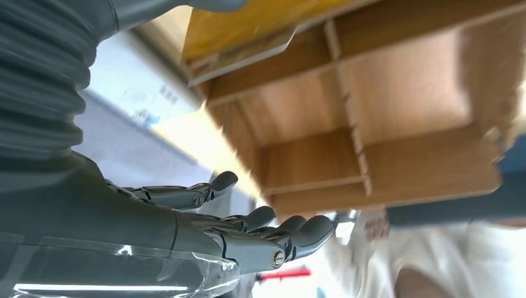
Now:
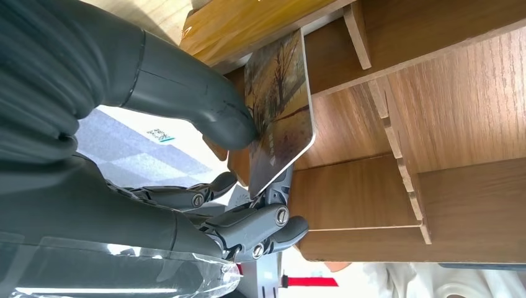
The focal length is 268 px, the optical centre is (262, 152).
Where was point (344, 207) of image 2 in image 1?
[309, 170]
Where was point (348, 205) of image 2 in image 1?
[312, 168]
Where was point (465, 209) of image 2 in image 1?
[398, 166]
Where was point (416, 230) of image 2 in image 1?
[361, 185]
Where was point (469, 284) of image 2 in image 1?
[419, 256]
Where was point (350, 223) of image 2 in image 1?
[313, 181]
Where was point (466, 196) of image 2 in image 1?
[399, 157]
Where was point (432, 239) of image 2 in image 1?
[373, 189]
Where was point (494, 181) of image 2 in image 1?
[418, 144]
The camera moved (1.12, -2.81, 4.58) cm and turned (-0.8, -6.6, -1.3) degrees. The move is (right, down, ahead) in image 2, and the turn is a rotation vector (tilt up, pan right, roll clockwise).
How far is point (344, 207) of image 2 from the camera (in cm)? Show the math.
In image 1: (309, 170)
Lens distortion: small
Without the rotation = (309, 170) rotated by (0.8, 6.6, 1.3) degrees = (341, 168)
Disparity in y = 168 − 207 = -39 px
Pixels from centre = 168 − 152 = 16 px
Depth = (focal length × move down − pixels from centre × move ahead) / disparity = (268 × (-2.81) − 16 × 4.58) / (-39) = (-753.08 − 73.28) / (-39) = -826.36 / (-39) = 21.2 cm
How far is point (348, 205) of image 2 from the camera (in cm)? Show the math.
In image 1: (312, 168)
Lens distortion: small
Without the rotation = (312, 168) rotated by (0.8, 6.6, 1.3) degrees = (344, 166)
Disparity in y = 166 − 205 = -39 px
Pixels from centre = 166 − 152 = 14 px
Depth = (focal length × move down − pixels from centre × move ahead) / disparity = (268 × (-2.81) − 14 × 4.58) / (-39) = (-753.08 − 64.12) / (-39) = -817.2 / (-39) = 21.0 cm
